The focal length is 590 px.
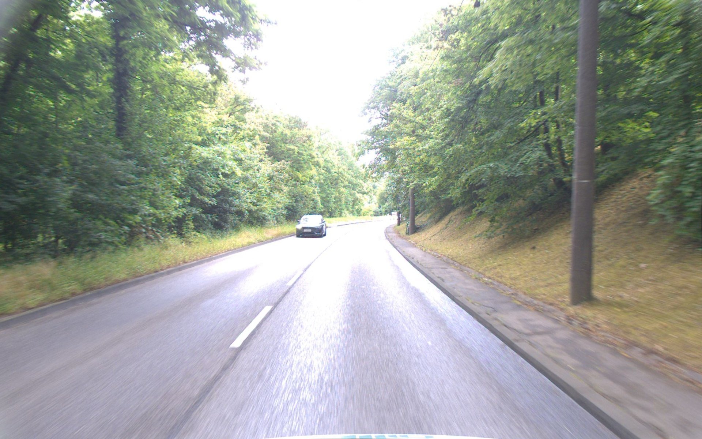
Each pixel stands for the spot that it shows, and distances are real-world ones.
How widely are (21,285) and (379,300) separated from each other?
19.7 feet

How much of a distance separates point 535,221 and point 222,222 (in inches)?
604

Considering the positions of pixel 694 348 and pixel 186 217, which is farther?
pixel 186 217

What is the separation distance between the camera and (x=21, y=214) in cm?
1111

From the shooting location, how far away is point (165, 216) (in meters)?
20.9

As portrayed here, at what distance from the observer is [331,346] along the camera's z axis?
6.99m

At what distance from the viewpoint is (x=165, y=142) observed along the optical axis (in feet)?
67.6

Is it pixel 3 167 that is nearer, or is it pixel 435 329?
pixel 435 329

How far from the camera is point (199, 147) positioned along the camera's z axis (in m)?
23.1

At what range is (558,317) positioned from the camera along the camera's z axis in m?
8.49

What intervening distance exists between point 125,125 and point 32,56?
22.5 feet

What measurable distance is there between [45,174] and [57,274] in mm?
3850

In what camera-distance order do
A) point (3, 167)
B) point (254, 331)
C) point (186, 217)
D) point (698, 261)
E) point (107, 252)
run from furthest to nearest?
point (186, 217)
point (107, 252)
point (3, 167)
point (698, 261)
point (254, 331)

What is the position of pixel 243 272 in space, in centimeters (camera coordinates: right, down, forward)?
(-298, 143, 1559)

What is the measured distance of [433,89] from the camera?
76.7ft

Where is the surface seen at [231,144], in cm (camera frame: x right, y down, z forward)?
(-617, -336, 2901)

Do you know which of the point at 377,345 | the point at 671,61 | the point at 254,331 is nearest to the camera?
the point at 377,345

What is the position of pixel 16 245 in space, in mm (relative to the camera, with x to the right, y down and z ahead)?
(-7298, 599, 12653)

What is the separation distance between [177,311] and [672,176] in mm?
8111

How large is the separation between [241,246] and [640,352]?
20.3m

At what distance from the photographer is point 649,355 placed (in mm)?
6156

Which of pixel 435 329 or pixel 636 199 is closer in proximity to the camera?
pixel 435 329

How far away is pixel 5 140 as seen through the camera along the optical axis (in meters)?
10.9
